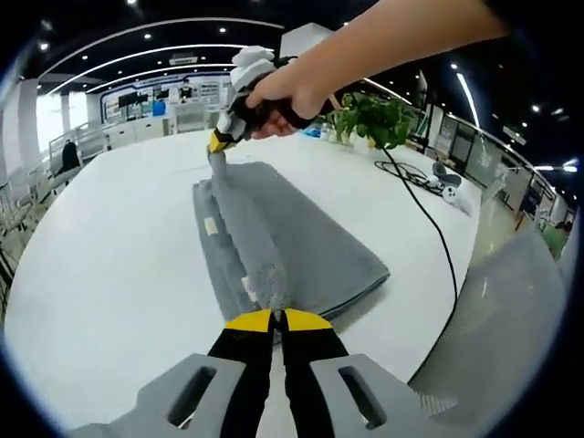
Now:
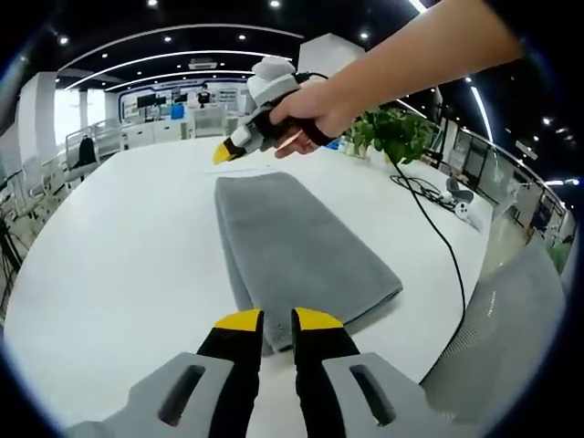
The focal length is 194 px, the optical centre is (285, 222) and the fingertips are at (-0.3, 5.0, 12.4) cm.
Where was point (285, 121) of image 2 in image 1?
[261, 105]
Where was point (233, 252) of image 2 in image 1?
[213, 249]
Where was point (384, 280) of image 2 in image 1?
[371, 267]
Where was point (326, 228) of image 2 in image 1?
[309, 219]
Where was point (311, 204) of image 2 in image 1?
[292, 195]
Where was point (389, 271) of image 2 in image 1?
[375, 258]
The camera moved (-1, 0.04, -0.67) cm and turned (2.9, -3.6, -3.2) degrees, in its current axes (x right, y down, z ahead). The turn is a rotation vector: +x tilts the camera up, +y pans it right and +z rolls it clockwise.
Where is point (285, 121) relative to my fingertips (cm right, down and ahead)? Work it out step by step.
In image 1: (261, 105)
Lens distortion: too large to triangulate
Depth by eye ≈ 25.5 cm
Right of the camera ≈ 0.0 cm
Down from the camera ≈ -14.7 cm
Offset = (right, down, depth) - fingertips = (0.0, -14.7, 25.5) - (-0.3, 5.0, 12.4) = (0.3, -19.7, 13.1) cm
Between the fingers? no
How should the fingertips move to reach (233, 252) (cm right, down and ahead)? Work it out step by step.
In image 1: (213, 249)
Lens distortion: small
Corrected for the turn = (213, 249) rotated by (-2.9, 3.6, 3.2) degrees = (224, 255)
Disparity in x = 224 - 233 = -9 px, too small to triangulate
Depth by eye ≈ 23.6 cm
Right of the camera ≈ -6.6 cm
Down from the camera ≈ 3.7 cm
Offset = (right, down, depth) - fingertips = (-6.6, 3.7, 23.6) - (-0.3, 5.0, 12.4) = (-6.3, -1.3, 11.2) cm
Between the fingers? no
